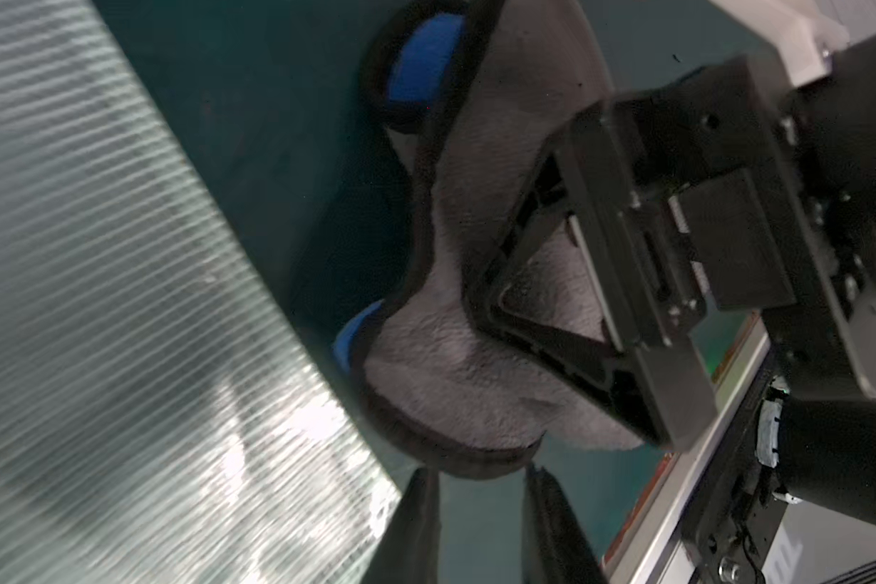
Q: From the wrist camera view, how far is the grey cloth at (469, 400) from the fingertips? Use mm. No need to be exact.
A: 62 mm
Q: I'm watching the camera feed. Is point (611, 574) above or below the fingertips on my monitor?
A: below
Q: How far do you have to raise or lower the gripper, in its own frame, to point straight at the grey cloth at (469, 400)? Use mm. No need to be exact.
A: 29 mm down
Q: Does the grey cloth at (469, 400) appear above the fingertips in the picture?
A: yes
